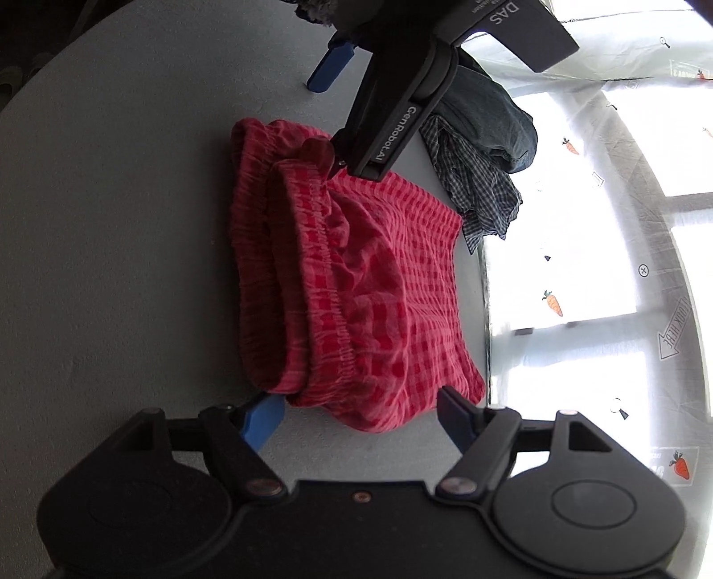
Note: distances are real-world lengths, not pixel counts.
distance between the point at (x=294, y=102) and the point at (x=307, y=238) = 154 millimetres
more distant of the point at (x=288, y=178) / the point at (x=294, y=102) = the point at (x=294, y=102)
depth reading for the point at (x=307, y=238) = 144 millimetres
